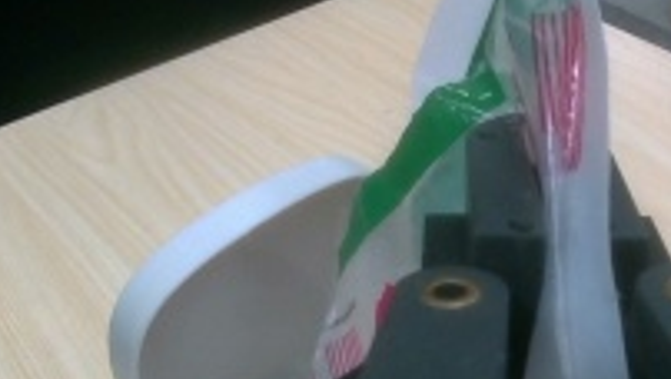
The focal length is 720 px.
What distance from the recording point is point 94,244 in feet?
1.35

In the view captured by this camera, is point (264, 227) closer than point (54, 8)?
Yes

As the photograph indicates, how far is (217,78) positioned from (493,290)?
1.532 ft

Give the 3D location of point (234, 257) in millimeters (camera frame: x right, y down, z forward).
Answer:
(-19, 13, 151)

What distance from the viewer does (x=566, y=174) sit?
0.08m

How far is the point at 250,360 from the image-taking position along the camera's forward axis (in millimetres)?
171

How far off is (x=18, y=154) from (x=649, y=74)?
0.42 meters

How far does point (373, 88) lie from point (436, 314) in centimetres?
43.6

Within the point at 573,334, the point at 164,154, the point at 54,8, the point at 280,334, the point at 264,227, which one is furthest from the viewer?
the point at 54,8

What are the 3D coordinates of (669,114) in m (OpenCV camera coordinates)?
(0.222, -0.049, 0.452)

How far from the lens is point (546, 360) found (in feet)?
0.24

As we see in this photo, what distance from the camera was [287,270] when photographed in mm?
164

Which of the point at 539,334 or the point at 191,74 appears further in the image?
the point at 191,74

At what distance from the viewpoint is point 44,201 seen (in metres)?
0.44

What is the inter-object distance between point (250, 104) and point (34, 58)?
0.48 metres

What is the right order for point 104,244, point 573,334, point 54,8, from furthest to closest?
1. point 54,8
2. point 104,244
3. point 573,334

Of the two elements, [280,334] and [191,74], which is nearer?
[280,334]

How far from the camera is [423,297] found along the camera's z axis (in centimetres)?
7.1

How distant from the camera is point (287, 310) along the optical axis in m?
0.17

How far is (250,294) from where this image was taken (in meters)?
0.16

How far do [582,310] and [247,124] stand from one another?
416 mm

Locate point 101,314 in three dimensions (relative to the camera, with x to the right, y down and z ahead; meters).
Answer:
(-0.109, 0.059, 0.377)
